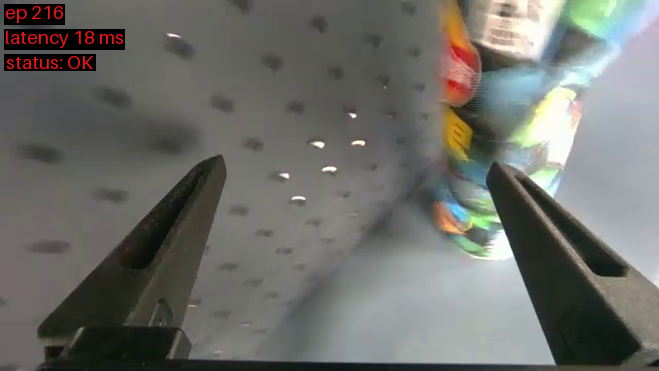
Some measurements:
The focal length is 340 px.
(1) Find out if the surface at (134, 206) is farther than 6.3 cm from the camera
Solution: yes
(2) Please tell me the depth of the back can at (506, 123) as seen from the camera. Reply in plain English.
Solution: I'd say 13.2 cm.
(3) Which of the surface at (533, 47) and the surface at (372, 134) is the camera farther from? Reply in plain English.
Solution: The surface at (372, 134) is further.
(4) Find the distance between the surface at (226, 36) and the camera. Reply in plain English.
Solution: I'd say 11.6 cm.
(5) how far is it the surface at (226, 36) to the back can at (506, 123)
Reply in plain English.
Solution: 11.0 cm or so.
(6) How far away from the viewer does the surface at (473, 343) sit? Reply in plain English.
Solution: Somewhere near 20.6 cm.
